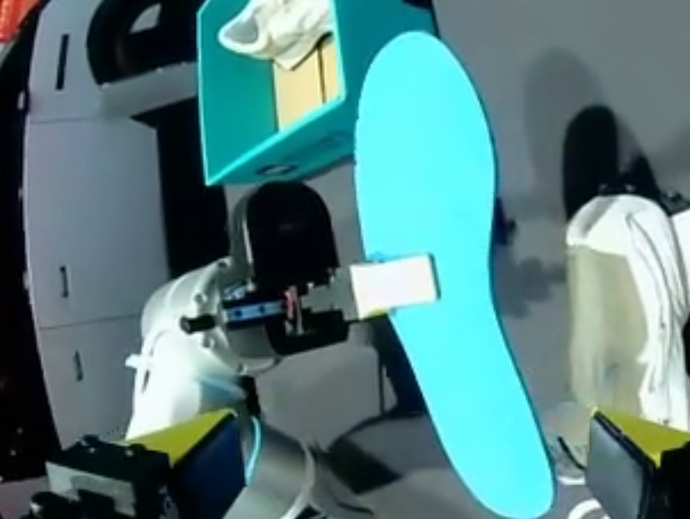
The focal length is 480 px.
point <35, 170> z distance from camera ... 211 centimeters
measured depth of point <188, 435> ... 9 centimeters
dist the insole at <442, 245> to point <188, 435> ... 16 centimeters
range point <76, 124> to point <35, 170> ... 33 centimeters
